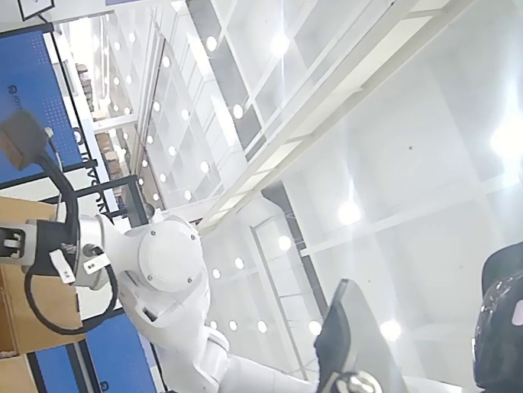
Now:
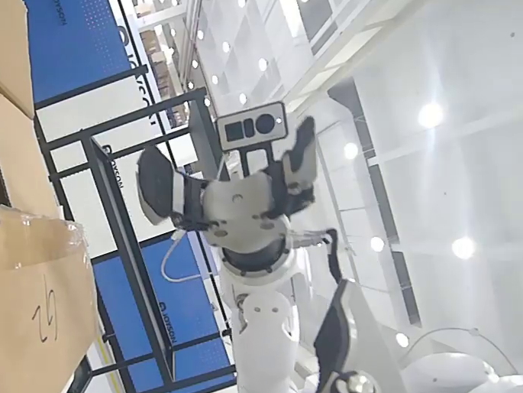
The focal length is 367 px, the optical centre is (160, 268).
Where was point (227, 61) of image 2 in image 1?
[173, 163]
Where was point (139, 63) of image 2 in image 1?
[90, 158]
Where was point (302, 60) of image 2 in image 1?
[238, 164]
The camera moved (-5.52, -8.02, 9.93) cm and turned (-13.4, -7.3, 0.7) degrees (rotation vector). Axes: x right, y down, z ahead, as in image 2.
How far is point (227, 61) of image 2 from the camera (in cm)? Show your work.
Same point in image 1: (173, 163)
Lens distortion: small
Without the rotation = (173, 163) rotated by (13.4, 7.3, -0.7) degrees = (222, 59)
Shift in x = 222 − 227 = -5 px, too small to triangulate
Depth ≈ 557.7 cm
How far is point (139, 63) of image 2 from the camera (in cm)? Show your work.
Same point in image 1: (90, 158)
Lens distortion: small
Without the rotation = (90, 158) rotated by (13.4, 7.3, -0.7) degrees = (131, 59)
Shift in x = 131 − 139 = -8 px, too small to triangulate
Depth ≈ 303.6 cm
